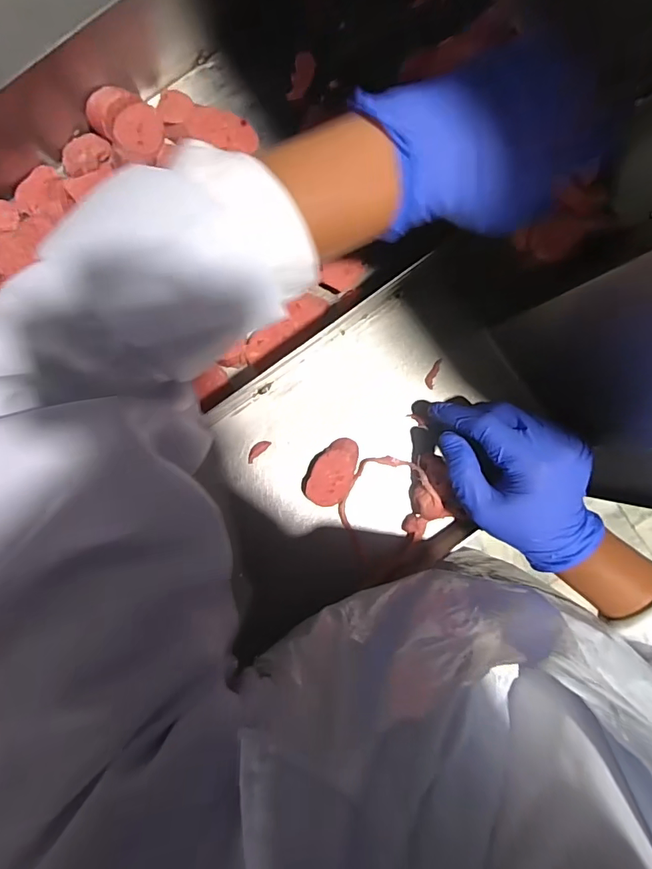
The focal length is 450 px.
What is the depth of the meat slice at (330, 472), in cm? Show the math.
Endpoints: (347, 438), (317, 505)
Real size: about 6.1 cm
Apparent size = sqrt((347 - 317)^2 + (505 - 438)^2) = 73 px
Distance from the camera = focal length * real size / apparent size = 450 * 6.1 / 73 = 37.6 cm
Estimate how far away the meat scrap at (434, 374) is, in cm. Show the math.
Endpoints: (439, 358), (429, 389)
Real size: about 2.8 cm
Apparent size = sqrt((439 - 429)^2 + (389 - 358)^2) = 33 px
Distance from the camera = focal length * real size / apparent size = 450 * 2.8 / 33 = 38.2 cm
